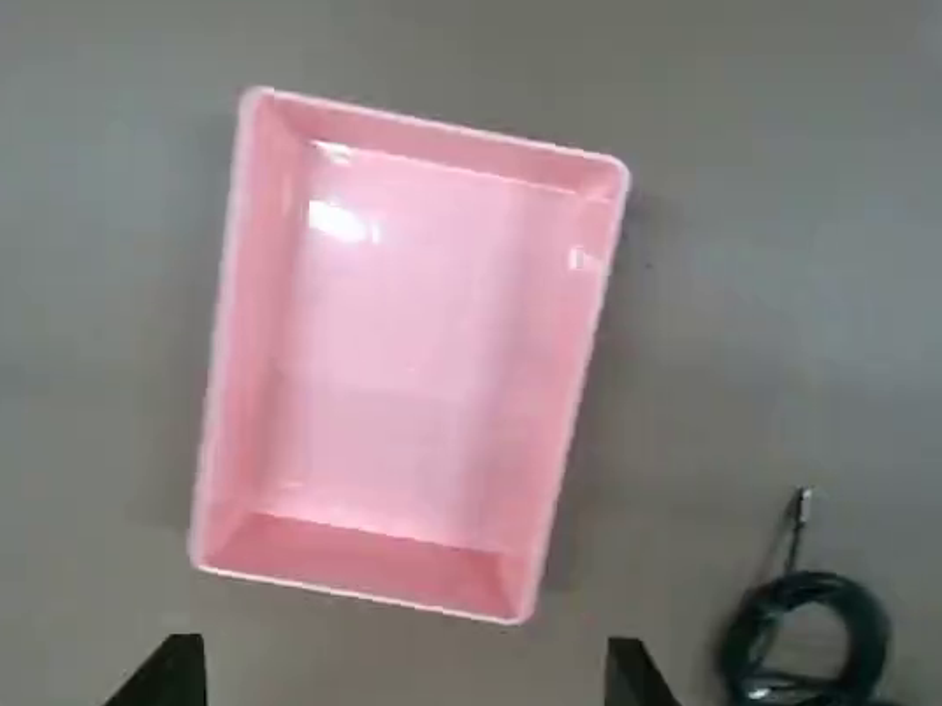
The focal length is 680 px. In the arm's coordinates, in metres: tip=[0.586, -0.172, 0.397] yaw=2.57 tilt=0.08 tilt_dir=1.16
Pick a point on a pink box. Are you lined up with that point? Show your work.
Pink box: pixel (408, 346)
Spot straight below the gripper: (437, 389)
Offset right in the picture ≈ -0.022 m
Offset up in the picture ≈ 0.034 m
Picture right, in the arm's axes = (cos(yaw), sin(yaw)) = (cos(2.57), sin(2.57)) = (-0.841, 0.541)
Picture up, in the arm's axes = (-sin(yaw), cos(yaw)) = (-0.541, -0.841)
Move = offset right × picture right + offset up × picture up = -0.022 × (-0.841, 0.541) + 0.034 × (-0.541, -0.841) = (0.000, -0.040) m
Goal = tip + move = (0.586, -0.172) + (0.000, -0.040) = (0.586, -0.212) m
Length of the move = √(0.000² + (-0.040)²) = 0.040 m
Lined up (within 0.02 m)? 0.040 ≥ 0.02, so no
